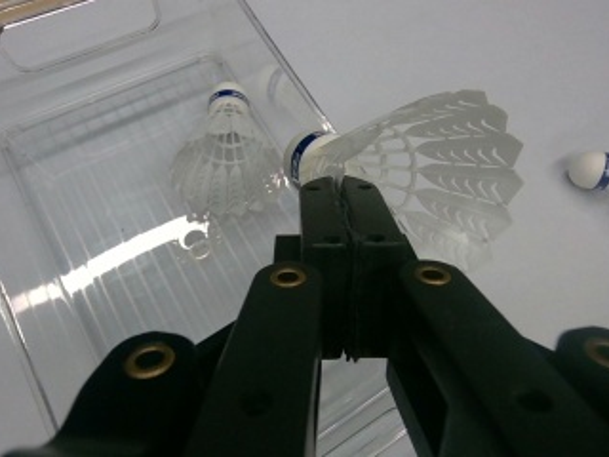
Prompt: Looking at this photo, what's the depth of the spot at pixel (396, 341)?
Response: 8.3 cm.

Prompt: Compute the depth of the spot at pixel (39, 357) in camera coordinates.
Response: 21.7 cm.

Prompt: What distance is the spot at pixel (92, 227) from the camera at?
Response: 24.4 cm.

Prompt: What's the camera depth reading for the spot at pixel (181, 259)?
Response: 24.3 cm.

Prompt: Say the depth of the spot at pixel (528, 82).
Response: 32.3 cm.

Prompt: From this vantage point, how far off is the spot at pixel (499, 263)?
Response: 26.6 cm.

Prompt: distance from camera to the spot at pixel (136, 183)?
Response: 25.6 cm.

